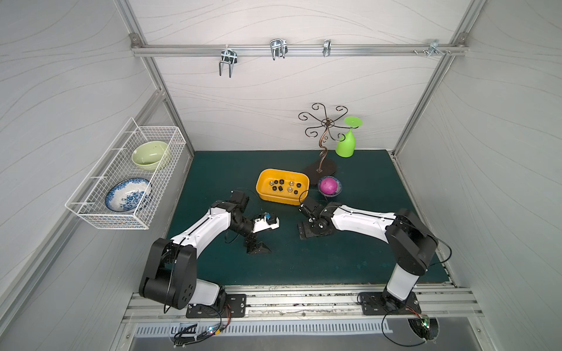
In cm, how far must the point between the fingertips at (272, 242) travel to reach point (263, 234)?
9.9
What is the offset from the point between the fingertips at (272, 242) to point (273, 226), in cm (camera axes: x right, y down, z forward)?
1.1, -7.8, -7.7
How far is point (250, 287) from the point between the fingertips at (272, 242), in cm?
19.4
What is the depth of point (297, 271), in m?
0.826
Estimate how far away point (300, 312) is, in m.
0.741
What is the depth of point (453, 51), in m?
0.803
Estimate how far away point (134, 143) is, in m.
0.746
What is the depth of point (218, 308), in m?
0.669
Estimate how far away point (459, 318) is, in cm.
75.0
